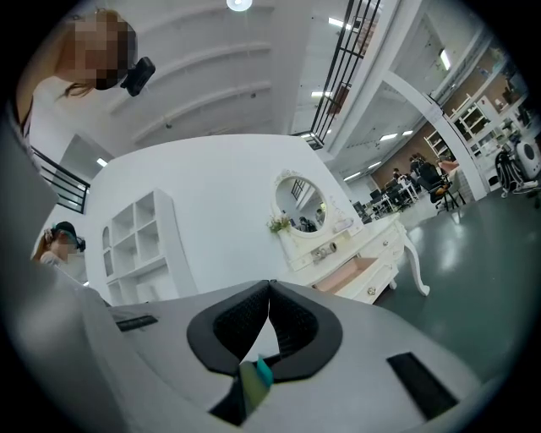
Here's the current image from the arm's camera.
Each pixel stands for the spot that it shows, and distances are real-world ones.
How far off is the spot at 276,123 from the spot at 355,238? No need to be exact.

roughly 18ft

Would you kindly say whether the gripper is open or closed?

The gripper's tips appear to be closed together around a small item.

Find which of the spot at 276,123 and the spot at 254,160 lies farther from the camera.

the spot at 276,123

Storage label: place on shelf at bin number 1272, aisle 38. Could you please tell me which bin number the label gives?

The label gives bin number 1272.

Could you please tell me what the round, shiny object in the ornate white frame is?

It is a mirror.

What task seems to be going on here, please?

The gripper seems to be holding a small greenish item near a white dressing table, perhaps to put it away or tidy up.

Compute the depth of the drawer at pixel 347,276 in camera coordinates. No need to be exact.

roughly 2ft

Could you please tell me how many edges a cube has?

A cube has 12 edges.

Measure the straight-line distance from the drawer at pixel 347,276 to the spot at 346,135. No need to be exact.

roughly 10ft

